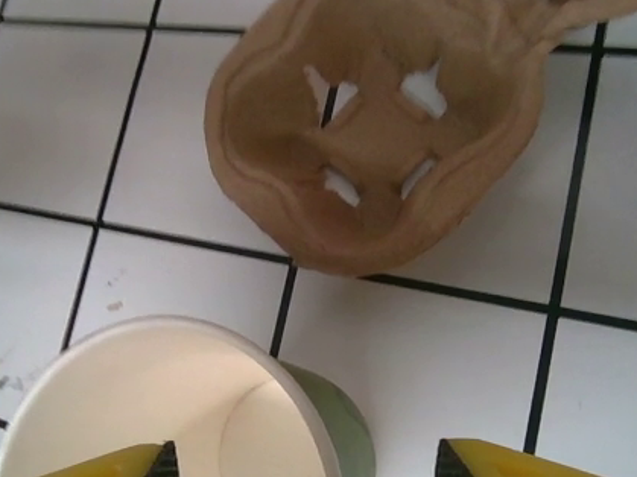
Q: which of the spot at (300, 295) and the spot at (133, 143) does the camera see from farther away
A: The spot at (133, 143).
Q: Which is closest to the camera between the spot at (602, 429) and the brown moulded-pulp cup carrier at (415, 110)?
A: The spot at (602, 429).
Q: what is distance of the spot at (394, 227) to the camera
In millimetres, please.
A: 205 mm.
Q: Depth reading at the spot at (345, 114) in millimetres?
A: 249 mm.
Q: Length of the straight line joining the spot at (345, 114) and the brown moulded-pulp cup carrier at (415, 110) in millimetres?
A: 28 mm.
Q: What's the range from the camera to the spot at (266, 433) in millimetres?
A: 234 mm.
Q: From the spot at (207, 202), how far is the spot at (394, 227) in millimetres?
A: 96 mm.
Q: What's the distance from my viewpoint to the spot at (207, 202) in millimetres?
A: 264 mm.
